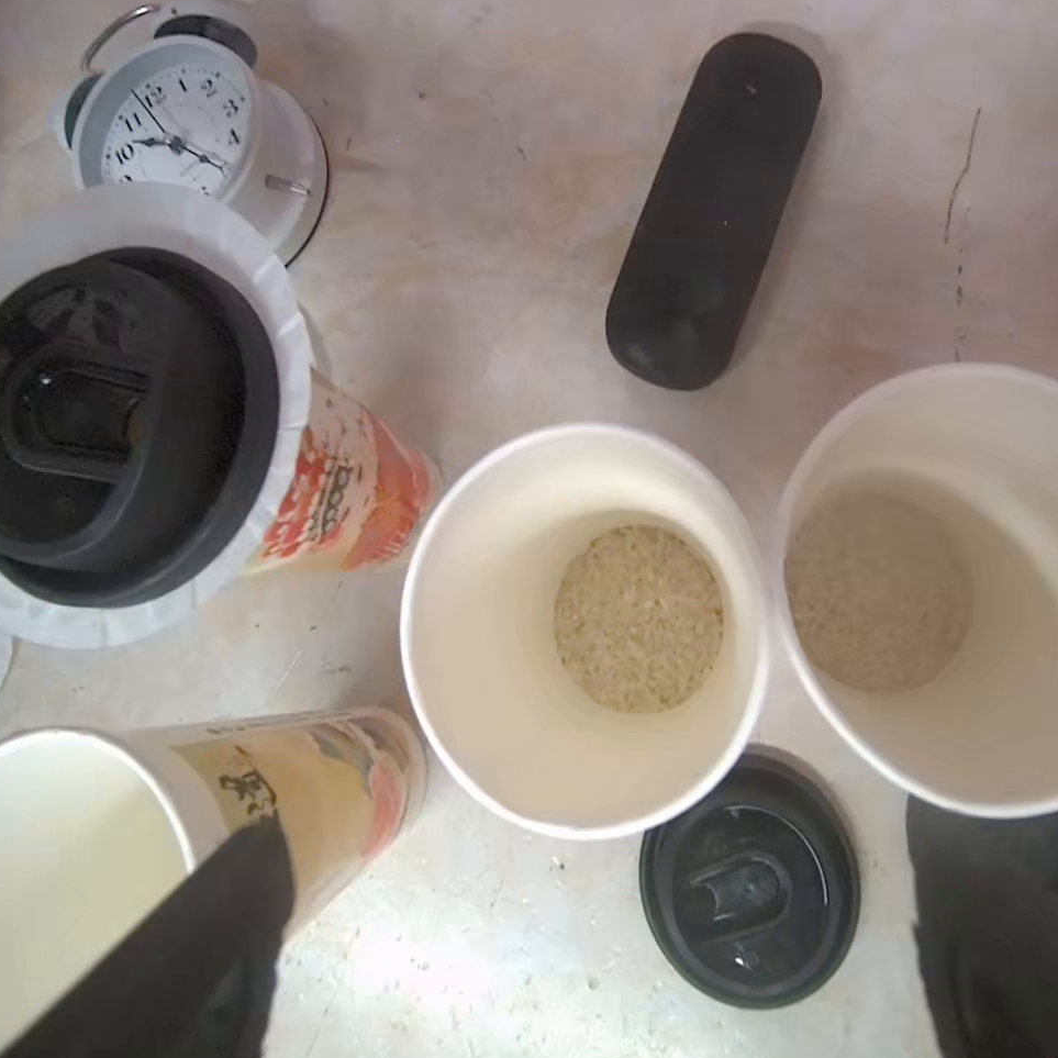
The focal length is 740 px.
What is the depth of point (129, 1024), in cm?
6.6
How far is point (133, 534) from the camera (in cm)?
18.5
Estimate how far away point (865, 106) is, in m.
0.37
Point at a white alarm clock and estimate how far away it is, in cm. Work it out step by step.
Pixel: (178, 115)
Edges: (81, 65), (326, 157)
Span in the image = sqrt((326 - 81)**2 + (157 - 65)**2) = 262 px
Actual span ~ 12.9 cm
Depth = focal length * actual span / span in the image = 740 * 12.9 / 262 = 36.4 cm
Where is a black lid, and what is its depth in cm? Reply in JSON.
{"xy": [104, 482], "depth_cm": 18.6}
